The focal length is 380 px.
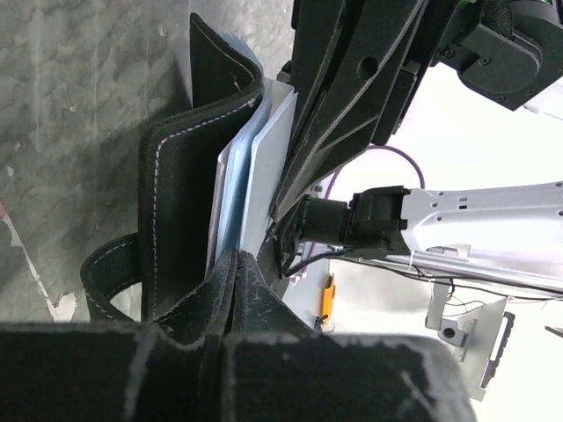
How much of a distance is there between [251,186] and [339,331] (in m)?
1.059

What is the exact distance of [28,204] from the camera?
0.133 metres

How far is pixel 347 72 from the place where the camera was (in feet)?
0.555

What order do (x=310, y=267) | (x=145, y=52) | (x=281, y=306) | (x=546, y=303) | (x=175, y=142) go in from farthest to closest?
(x=546, y=303)
(x=310, y=267)
(x=145, y=52)
(x=175, y=142)
(x=281, y=306)

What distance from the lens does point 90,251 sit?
0.546 ft

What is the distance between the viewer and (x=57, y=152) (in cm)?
14.3

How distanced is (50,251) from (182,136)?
80 millimetres

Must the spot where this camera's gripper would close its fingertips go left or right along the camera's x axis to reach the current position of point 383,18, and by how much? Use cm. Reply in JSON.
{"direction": "right", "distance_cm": 5.8}

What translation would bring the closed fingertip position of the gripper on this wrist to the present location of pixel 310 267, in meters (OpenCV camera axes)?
(0.068, 0.088, 0.572)

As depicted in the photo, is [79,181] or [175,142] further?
[79,181]

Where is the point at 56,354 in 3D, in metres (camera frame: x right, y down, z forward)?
(-0.019, 0.012, 0.031)

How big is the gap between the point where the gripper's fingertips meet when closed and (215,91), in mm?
90

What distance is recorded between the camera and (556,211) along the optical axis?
0.383 meters

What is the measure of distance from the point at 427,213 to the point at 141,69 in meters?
0.361

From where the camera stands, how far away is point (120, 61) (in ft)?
0.557

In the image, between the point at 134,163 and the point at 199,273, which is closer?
the point at 199,273

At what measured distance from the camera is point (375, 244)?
1.558 ft

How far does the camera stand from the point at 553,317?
895 mm

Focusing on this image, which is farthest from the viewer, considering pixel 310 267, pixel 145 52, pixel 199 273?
pixel 310 267

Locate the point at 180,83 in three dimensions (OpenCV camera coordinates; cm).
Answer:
(-6.0, -7.5, 22.0)

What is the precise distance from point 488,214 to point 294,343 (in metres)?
0.436

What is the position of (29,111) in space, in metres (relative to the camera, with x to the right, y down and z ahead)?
(-0.090, -0.036, 0.129)

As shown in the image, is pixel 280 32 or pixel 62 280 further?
pixel 280 32

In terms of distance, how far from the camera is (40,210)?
5.46 inches

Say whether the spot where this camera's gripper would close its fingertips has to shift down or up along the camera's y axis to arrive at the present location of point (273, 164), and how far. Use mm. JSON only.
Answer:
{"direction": "up", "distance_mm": 37}

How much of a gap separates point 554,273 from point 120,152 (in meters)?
0.888

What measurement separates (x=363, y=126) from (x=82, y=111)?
0.139m
